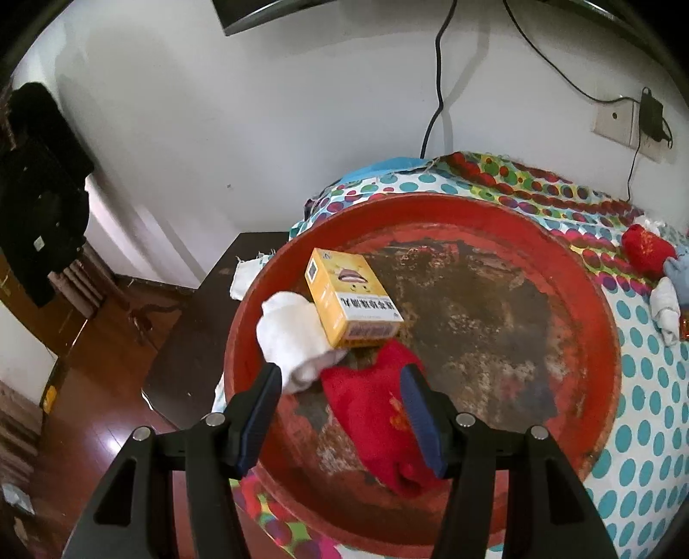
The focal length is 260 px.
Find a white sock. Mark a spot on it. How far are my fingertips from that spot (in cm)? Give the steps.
Where the fingertips would meet: pixel (339, 365), depth ~ 13.1 cm
White sock: pixel (293, 339), depth ~ 18.1 cm
Forward = object depth - fingertip depth = 18.1 - 13.1 = 5.0 cm
Right of the fingertips ~ -3.3 cm
Down from the fingertips ~ -0.5 cm
Straight-line distance = sqrt(forward**2 + right**2 + down**2) = sqrt(5.0**2 + (-3.3)**2 + (-0.5)**2) = 6.0 cm
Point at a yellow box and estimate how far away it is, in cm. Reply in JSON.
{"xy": [351, 296], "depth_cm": 19.2}
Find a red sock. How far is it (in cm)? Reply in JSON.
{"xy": [374, 413], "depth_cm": 13.0}
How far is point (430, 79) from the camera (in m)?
0.27
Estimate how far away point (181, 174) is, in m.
0.58
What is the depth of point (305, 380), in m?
0.18
